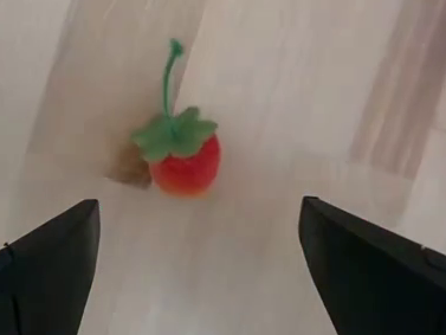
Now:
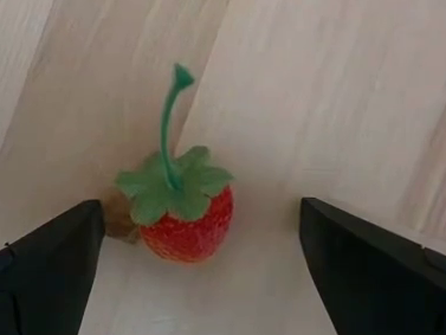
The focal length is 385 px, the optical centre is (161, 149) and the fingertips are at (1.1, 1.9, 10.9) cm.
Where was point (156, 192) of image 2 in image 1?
[160, 141]
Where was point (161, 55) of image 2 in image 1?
[158, 35]
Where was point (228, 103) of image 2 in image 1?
[213, 74]
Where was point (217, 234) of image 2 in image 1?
[210, 171]
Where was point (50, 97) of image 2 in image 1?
[73, 75]
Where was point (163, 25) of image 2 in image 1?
[158, 13]
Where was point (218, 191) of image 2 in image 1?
[208, 138]
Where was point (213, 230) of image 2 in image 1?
[206, 168]
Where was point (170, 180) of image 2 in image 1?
[171, 130]
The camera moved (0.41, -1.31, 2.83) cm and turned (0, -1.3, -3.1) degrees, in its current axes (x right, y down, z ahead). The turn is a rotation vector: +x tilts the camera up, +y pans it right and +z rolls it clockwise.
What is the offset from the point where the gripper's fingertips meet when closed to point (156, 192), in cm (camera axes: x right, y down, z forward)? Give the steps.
Same point in image 1: (160, 141)
Lens distortion: small
Corrected for the turn = (160, 141) rotated by (0, 1.3, 3.1) degrees = (169, 141)
Disparity in y = 141 - 192 = -51 px
Pixels from centre = 141 - 149 = -8 px
Depth = (focal length · move down - pixels from centre · move ahead) / disparity = (385 · (-1.31) - (-8) · 2.83) / (-51) = (-504.35 - (-22.64)) / (-51) = -481.71 / (-51) = 9.4 cm
Right of the camera = (x - centre x) · depth / focal length = (156 - 161) · 9.4 / 385 = -0.1 cm
Down from the camera = (y - centre y) · depth / focal length = (192 - 149) · 9.4 / 385 = 1.0 cm
From the fingertips = (right, down, depth) - fingertips = (-0.1, 1.0, 9.4) - (1.1, 1.9, 10.9) = (-1.2, -0.9, -1.5) cm
Between the fingers? maybe
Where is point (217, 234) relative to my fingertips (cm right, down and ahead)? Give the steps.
Same point in image 1: (210, 171)
Lens distortion: small
Corrected for the turn = (210, 171) rotated by (0, 1.3, 3.1) degrees = (218, 174)
Disparity in y = 174 - 234 = -60 px
Pixels from centre = 174 - 149 = 25 px
Depth = (focal length · move down - pixels from centre · move ahead) / disparity = (385 · (-1.31) - 25 · 2.83) / (-60) = (-504.35 - 70.75) / (-60) = -575.1 / (-60) = 9.6 cm
Right of the camera = (x - centre x) · depth / focal length = (217 - 161) · 9.6 / 385 = 1.4 cm
Down from the camera = (y - centre y) · depth / focal length = (234 - 149) · 9.6 / 385 = 2.1 cm
From the fingertips = (right, down, depth) - fingertips = (1.4, 2.1, 9.6) - (1.1, 1.9, 10.9) = (0.3, 0.2, -1.3) cm
Between the fingers? yes
